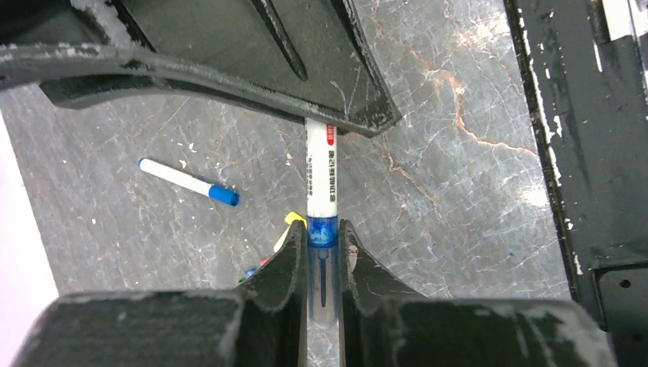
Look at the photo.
Under 50 cm from the camera, pixel column 616, row 321?
Yes
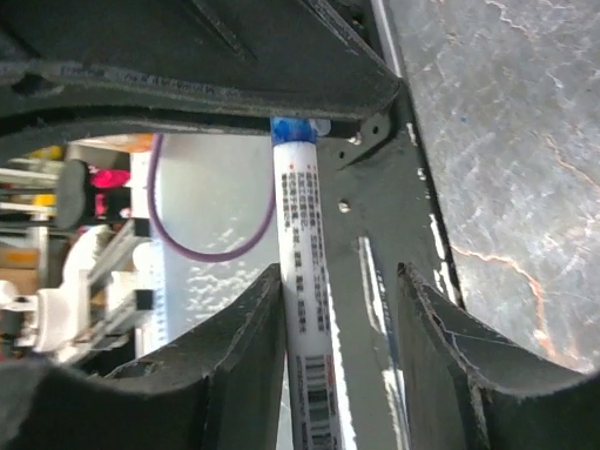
Under 100 cm from the camera, pixel column 100, row 189?
No
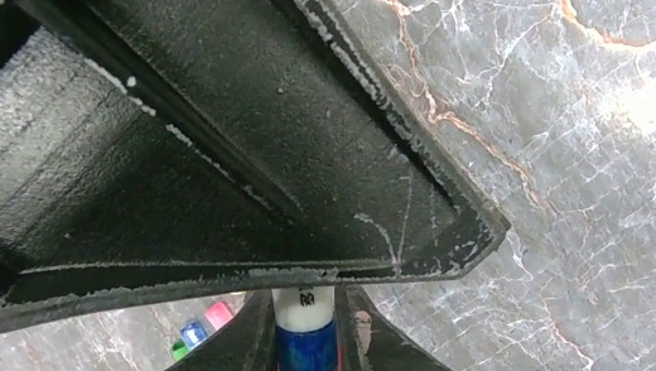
Under 60 cm from the camera, pixel column 212, row 321?
Yes
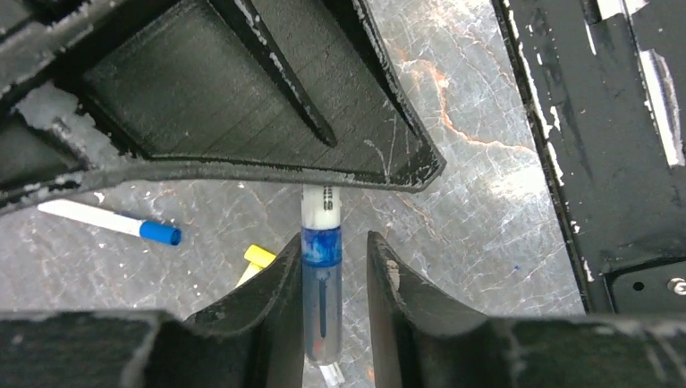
Under 2.8 cm from the camera, pixel column 9, row 190?
No
